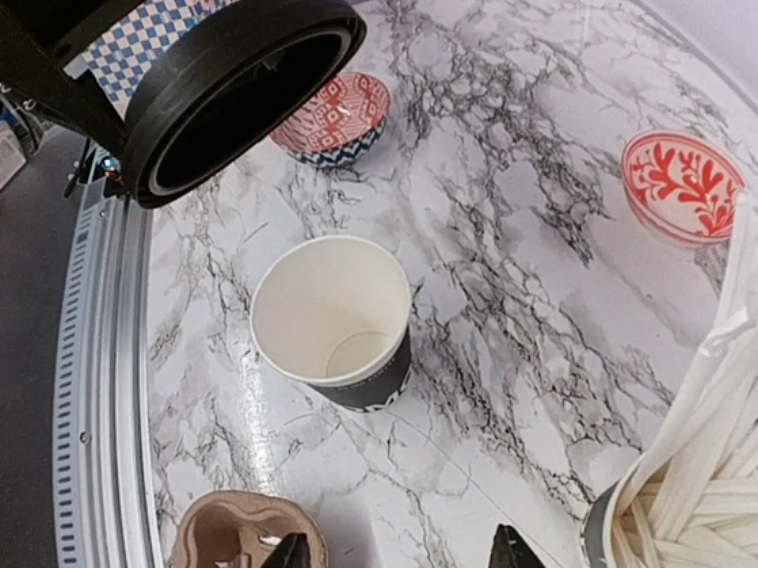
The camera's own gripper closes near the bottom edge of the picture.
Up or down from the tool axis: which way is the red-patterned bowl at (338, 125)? It's up.
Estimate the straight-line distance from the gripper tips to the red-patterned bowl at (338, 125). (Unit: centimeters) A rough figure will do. Distance is 44 centimeters.
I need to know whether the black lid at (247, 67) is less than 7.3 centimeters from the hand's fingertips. No
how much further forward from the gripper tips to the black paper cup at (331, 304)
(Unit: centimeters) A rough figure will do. 21 centimeters from the fingertips.
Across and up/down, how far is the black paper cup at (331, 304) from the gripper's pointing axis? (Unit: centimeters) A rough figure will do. Shift 4 centimeters to the left and 3 centimeters down.
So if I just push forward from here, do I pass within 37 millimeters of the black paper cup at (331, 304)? No
